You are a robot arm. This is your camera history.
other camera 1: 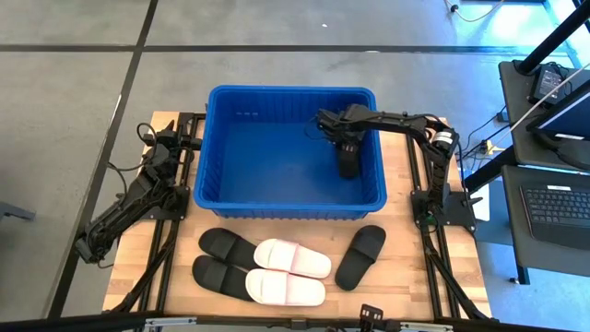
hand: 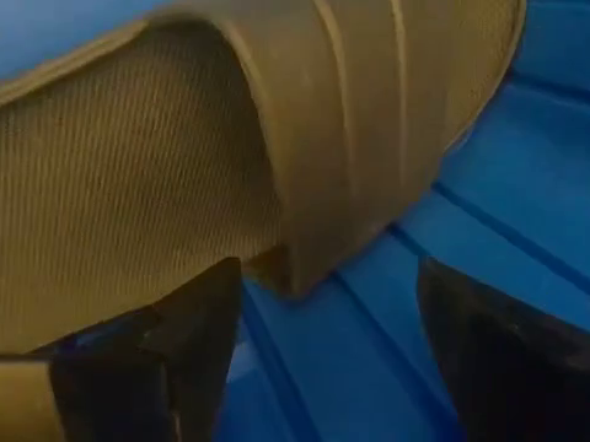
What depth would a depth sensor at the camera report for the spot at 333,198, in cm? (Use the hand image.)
12.1cm
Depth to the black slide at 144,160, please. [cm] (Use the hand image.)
11.8cm
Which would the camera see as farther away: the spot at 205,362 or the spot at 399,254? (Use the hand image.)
the spot at 399,254
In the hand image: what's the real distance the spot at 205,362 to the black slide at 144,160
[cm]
6.6cm
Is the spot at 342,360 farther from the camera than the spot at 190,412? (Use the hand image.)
yep
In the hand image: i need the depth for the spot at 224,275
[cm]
9.5cm
